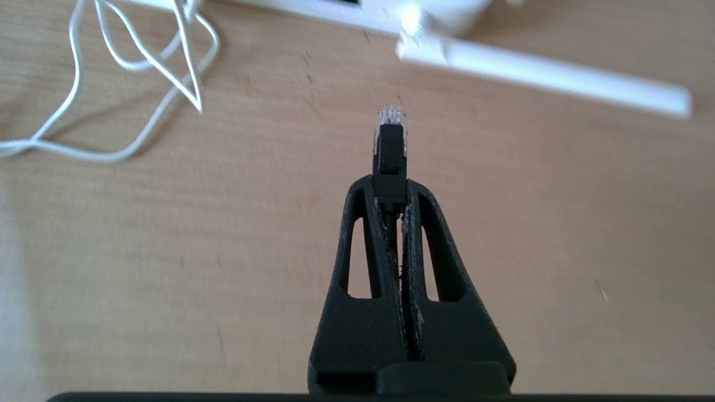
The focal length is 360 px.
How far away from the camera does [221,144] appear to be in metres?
0.20

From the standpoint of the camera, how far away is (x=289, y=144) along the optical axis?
197mm

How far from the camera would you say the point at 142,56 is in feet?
0.69

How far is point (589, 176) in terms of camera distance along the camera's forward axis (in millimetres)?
196

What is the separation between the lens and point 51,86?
207 mm

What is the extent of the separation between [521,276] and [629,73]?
0.13m

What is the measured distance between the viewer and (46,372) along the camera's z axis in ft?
0.56

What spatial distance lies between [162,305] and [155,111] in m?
0.11

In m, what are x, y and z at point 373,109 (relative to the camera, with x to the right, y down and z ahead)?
(0.008, -0.054, 0.203)

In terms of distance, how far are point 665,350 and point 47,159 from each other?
343 mm

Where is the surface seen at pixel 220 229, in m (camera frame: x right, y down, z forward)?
(-0.071, 0.012, 0.187)

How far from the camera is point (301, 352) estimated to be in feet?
0.58

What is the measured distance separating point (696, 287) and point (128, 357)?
0.961 ft

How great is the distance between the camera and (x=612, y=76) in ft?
0.67

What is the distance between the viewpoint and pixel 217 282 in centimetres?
18.2

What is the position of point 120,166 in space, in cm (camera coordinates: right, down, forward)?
(-12.9, -2.1, 19.5)

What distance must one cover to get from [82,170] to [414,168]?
0.18 meters

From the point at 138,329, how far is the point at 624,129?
10.89 inches
